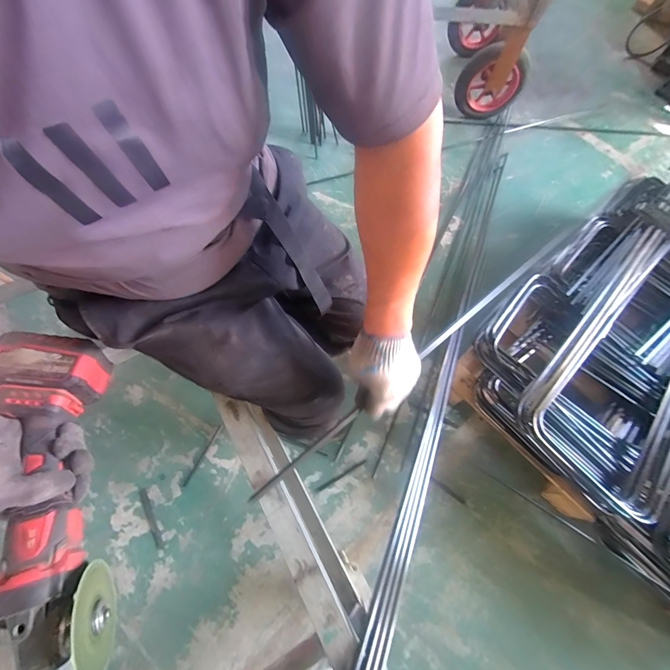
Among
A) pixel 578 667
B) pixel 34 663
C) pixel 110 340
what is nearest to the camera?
pixel 34 663

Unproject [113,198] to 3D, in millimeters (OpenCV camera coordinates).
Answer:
(-159, -98, 230)

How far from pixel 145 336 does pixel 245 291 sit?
0.145 m

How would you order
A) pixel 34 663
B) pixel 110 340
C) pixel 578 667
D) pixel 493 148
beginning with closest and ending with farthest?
pixel 34 663
pixel 110 340
pixel 578 667
pixel 493 148

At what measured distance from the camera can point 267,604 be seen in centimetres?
86.5

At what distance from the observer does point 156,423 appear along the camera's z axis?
1.046 m

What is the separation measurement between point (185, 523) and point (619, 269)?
1.528 metres

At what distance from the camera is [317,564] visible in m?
0.457

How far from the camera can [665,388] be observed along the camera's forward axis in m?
0.845

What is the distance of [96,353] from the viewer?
439mm

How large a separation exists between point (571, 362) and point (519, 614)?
0.709m

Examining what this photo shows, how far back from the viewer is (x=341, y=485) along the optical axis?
3.277 feet

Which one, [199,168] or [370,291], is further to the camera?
[370,291]

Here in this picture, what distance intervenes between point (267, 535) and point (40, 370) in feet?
2.571

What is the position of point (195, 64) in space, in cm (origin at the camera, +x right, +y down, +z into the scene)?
(-8.3, -16.2, 19.2)

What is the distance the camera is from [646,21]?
5.427 feet

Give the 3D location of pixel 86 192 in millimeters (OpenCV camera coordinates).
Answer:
(-166, -95, 214)

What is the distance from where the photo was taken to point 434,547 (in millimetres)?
930

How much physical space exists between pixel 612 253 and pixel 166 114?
1288 mm

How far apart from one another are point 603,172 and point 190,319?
6.010 ft

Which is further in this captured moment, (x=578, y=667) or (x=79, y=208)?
(x=578, y=667)

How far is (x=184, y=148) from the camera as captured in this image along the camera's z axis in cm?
22.8

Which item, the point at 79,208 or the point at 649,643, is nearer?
the point at 79,208
